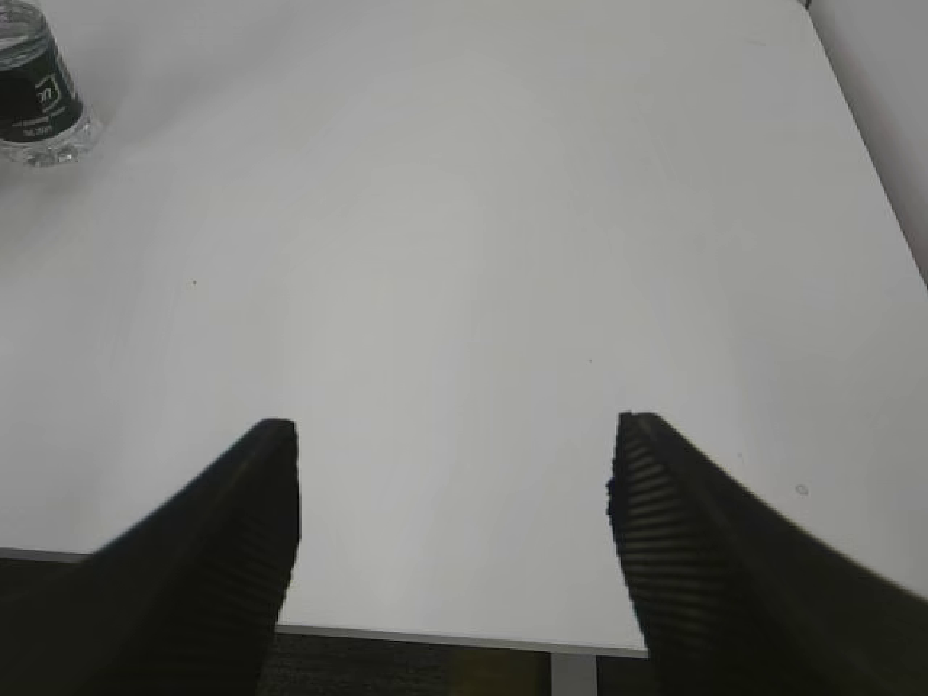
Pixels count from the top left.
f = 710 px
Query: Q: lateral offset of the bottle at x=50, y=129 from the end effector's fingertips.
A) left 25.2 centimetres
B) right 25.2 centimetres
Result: A
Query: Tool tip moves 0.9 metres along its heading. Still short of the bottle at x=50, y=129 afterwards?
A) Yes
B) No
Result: B
